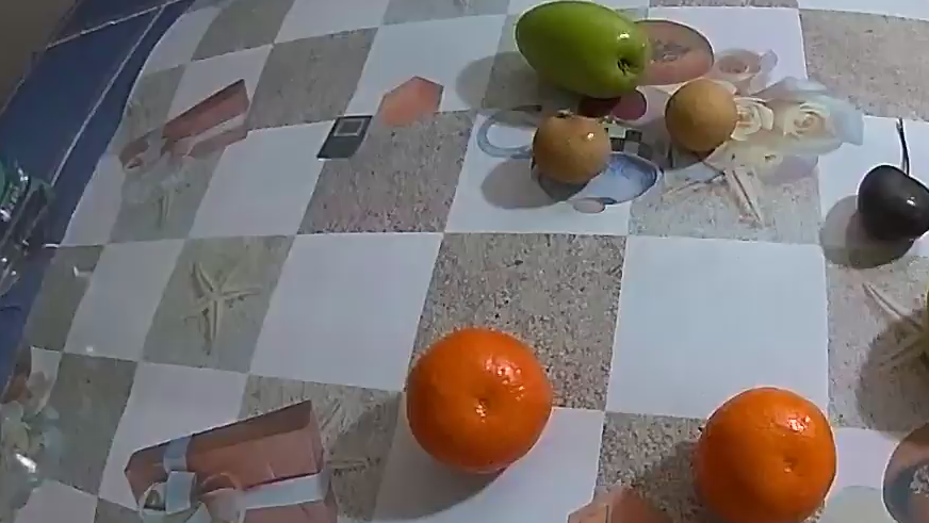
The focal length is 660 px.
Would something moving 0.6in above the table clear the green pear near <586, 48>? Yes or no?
No.
